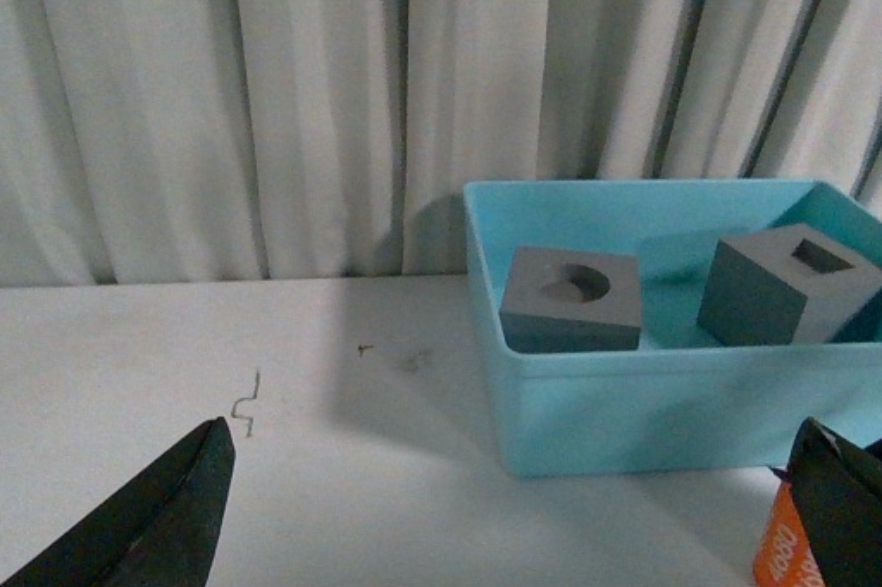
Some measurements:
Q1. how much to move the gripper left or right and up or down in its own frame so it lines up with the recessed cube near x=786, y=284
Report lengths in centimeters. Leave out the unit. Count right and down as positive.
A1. [+23.6, +17.0]

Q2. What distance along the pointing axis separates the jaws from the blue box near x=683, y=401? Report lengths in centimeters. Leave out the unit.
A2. 23.4

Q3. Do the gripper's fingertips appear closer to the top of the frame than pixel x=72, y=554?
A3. yes

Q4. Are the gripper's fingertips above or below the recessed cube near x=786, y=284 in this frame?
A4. below

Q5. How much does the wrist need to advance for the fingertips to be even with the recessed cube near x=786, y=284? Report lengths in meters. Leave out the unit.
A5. 0.333

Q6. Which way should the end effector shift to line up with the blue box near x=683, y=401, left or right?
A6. right

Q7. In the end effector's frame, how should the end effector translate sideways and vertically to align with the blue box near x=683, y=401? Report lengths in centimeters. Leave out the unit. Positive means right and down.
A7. [+13.6, +19.1]

